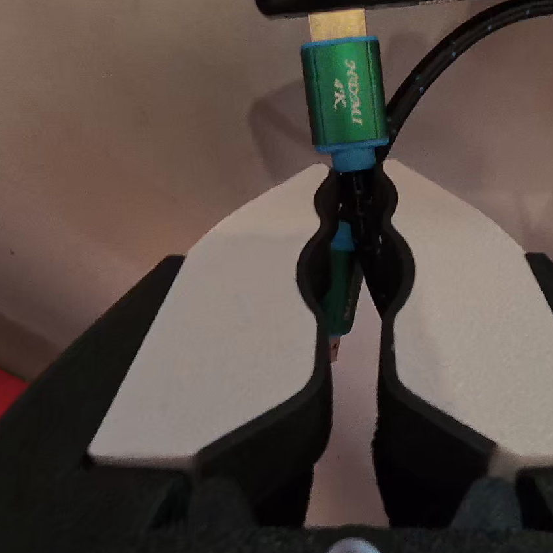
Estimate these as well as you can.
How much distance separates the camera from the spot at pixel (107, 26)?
roughly 25.7 centimeters
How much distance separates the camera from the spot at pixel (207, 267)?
roughly 9.6 centimeters
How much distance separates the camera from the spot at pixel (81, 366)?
roughly 8.1 centimeters
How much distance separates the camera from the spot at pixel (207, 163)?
roughly 28.3 centimeters
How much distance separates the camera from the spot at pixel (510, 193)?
roughly 30.2 centimeters
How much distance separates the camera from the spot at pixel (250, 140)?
roughly 28.0 centimeters
